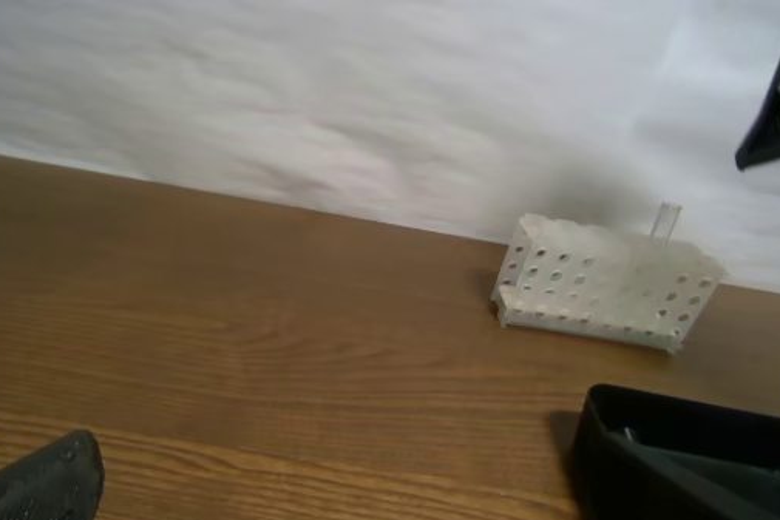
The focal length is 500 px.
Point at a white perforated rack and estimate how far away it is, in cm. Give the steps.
Position in the image: (604, 284)
Edges: (508, 252), (717, 285)
Apparent size = √((717 − 508)² + (285 − 252)²) = 212 px
Physical size ≈ 18.8 cm
Distance from the camera = focal length × physical size / apparent size = 500 × 18.8 / 212 = 44.3 cm
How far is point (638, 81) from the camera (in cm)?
54.5
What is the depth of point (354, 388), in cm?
37.1
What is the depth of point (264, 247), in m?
0.537
